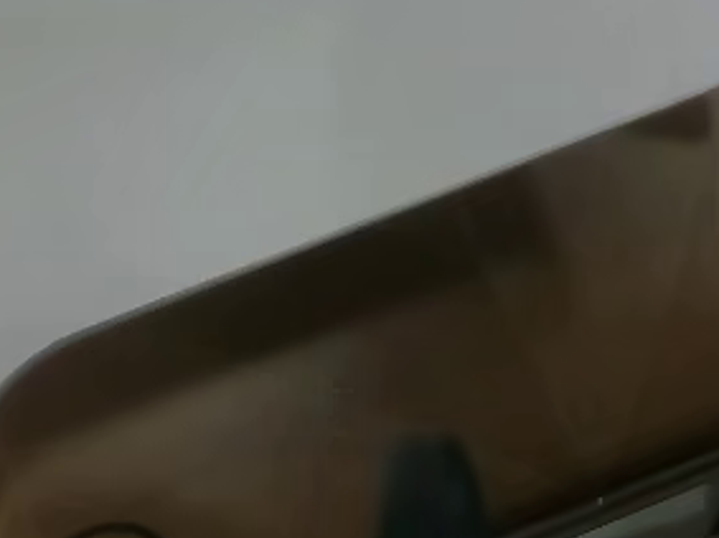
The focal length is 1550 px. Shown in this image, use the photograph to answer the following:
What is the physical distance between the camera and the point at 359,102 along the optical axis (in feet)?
1.174

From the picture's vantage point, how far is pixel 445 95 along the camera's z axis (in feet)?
1.185

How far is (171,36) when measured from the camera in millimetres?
354

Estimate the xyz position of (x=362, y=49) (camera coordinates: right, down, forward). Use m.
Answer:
(0.001, -0.051, 0.360)

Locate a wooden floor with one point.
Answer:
(638, 298)

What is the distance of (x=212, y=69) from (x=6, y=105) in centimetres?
4.7

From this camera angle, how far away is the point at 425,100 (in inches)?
14.18

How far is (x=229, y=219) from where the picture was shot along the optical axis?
34.9cm

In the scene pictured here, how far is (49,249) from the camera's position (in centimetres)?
34.1

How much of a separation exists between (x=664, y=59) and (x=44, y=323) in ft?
0.515

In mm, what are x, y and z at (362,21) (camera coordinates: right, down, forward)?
(1, -58, 362)

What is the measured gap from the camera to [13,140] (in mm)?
345

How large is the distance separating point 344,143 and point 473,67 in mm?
36

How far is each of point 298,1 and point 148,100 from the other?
43mm

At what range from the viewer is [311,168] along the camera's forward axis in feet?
1.159
